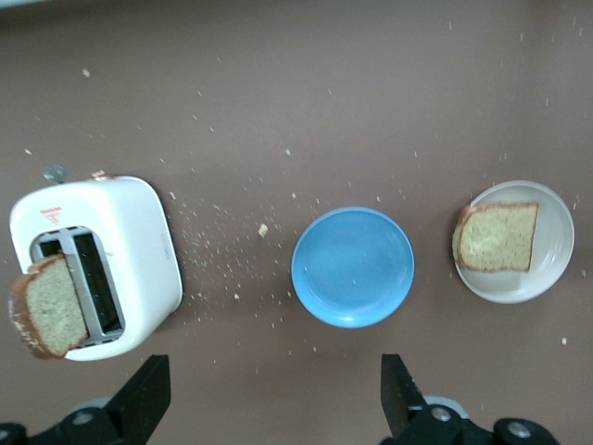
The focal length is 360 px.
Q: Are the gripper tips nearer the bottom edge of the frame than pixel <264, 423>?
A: no
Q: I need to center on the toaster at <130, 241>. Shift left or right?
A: left
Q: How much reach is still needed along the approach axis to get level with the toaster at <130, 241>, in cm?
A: approx. 28.1 cm
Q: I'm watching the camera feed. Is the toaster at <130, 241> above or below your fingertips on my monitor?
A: above
